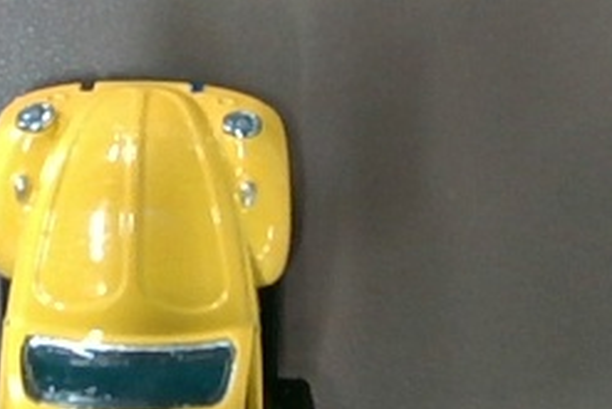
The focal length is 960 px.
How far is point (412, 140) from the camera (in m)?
0.161
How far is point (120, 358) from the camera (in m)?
0.130
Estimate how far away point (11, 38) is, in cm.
15.9
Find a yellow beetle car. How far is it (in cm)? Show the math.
Location: (137, 199)
Edge pixels: (1, 366), (261, 366)
Size in the image = 261 - 1 = 260 px
Real size ≈ 3.7 cm
Distance = focal length × real size / size in the image = 960 × 3.7 / 260 = 13.7 cm
